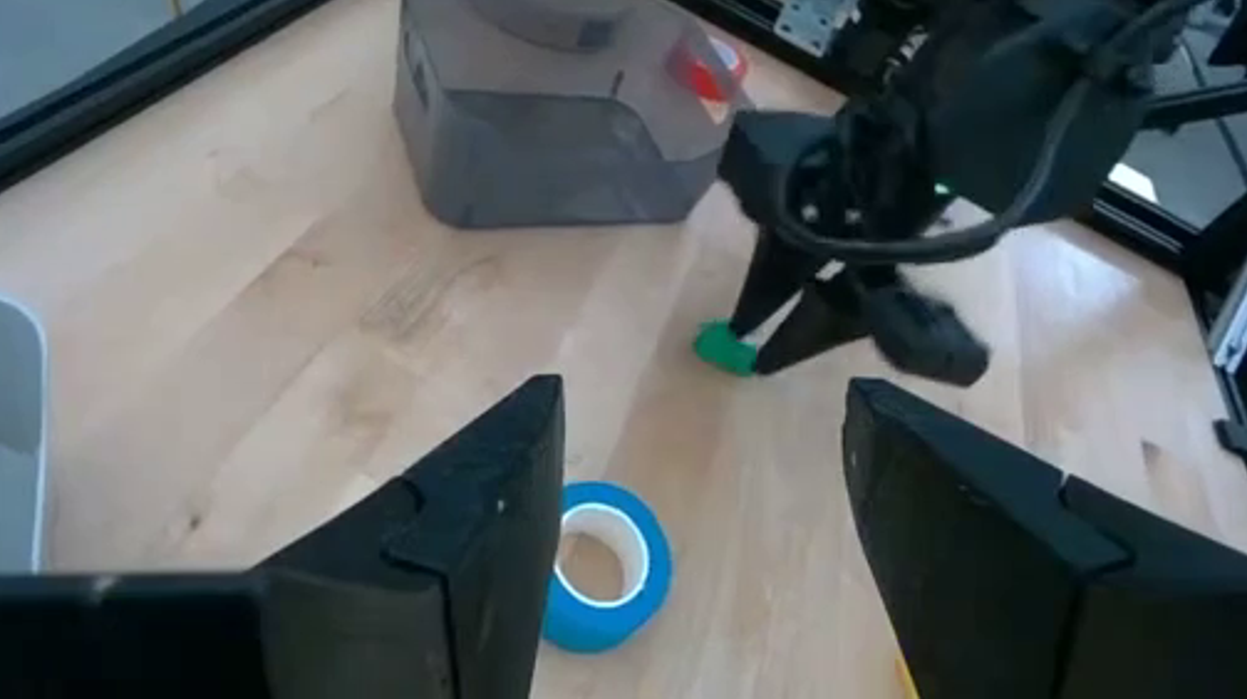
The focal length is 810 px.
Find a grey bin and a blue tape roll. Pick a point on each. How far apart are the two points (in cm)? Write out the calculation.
Grey bin: pixel (514, 40), depth: about 54.7 cm
Blue tape roll: pixel (608, 514), depth: about 33.6 cm
Offset across the image: about 26.5 cm
Depth offset = 54.7 - 33.6 = 21.1 cm
Distance = sqrt(offset across the image^2 + depth offset^2) = sqrt(26.5^2 + 21.1^2) = 33.9 cm
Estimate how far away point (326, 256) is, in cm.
40.0
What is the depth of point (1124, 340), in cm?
62.6
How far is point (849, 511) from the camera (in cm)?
41.2
